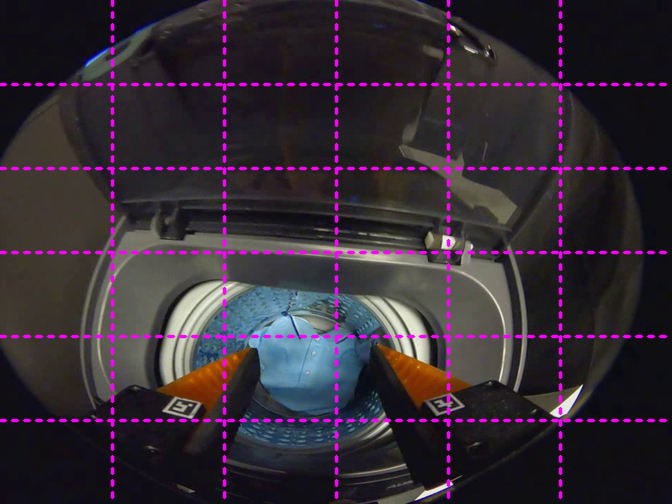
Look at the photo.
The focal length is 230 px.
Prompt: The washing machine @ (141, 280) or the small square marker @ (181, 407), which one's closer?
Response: The small square marker

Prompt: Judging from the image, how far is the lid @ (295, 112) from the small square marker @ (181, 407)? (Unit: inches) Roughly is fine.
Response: Roughly 7 inches

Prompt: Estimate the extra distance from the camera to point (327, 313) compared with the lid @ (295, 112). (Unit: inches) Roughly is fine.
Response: Roughly 4 inches

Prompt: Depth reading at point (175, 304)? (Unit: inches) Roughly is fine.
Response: Roughly 8 inches

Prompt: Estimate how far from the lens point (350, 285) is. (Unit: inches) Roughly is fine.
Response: Roughly 8 inches

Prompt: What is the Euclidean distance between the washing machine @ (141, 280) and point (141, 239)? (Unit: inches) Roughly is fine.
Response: Roughly 2 inches

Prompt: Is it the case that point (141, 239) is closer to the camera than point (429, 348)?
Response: Yep

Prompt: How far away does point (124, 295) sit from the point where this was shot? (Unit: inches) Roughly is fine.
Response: Roughly 5 inches

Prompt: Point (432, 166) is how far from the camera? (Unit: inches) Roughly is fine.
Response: Roughly 5 inches

